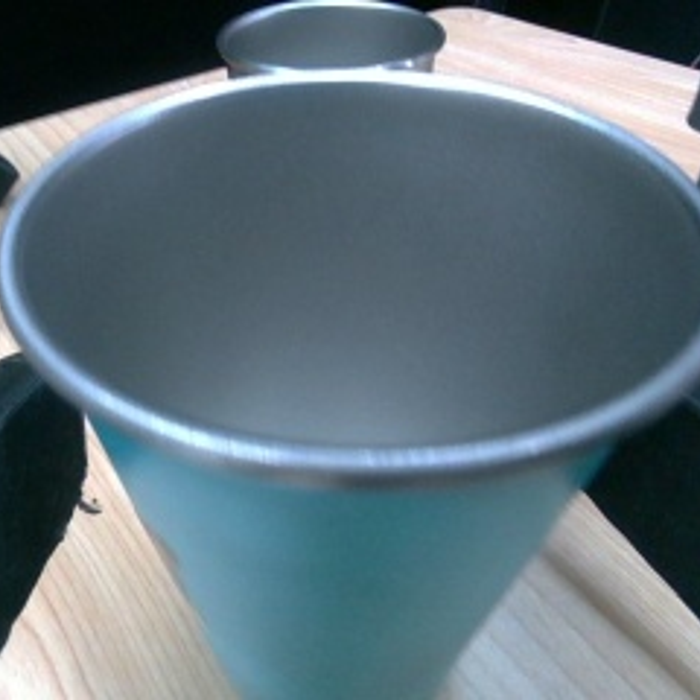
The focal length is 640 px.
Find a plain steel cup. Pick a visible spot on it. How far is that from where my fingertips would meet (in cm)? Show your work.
Where the fingertips would meet: pixel (320, 386), depth: about 11.2 cm
Plain steel cup: pixel (331, 36), depth: about 25.0 cm
Forward = object depth - fingertip depth = 25.0 - 11.2 = 13.8 cm
Right of the fingertips: about 1.5 cm
Down from the fingertips: about -13.0 cm
Total distance = sqrt(forward^2 + right^2 + down^2) = sqrt(13.8^2 + 1.5^2 + (-13.0)^2) = 19.0 cm
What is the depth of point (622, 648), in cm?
14.4
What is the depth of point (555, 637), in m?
0.147
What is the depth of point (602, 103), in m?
0.366
